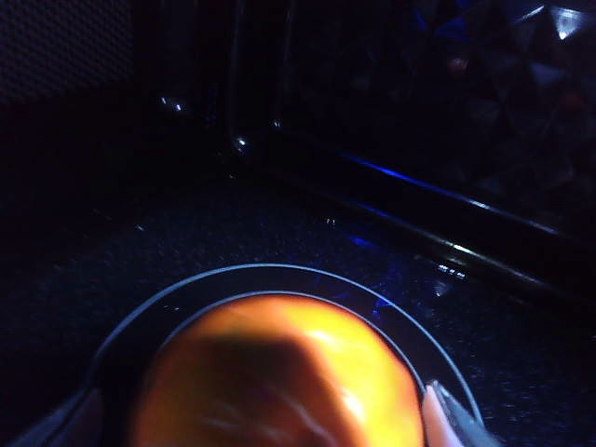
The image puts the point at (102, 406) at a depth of 8.8 cm.
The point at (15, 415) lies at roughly 14.8 cm from the camera.
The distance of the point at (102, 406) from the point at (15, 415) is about 9.0 cm.
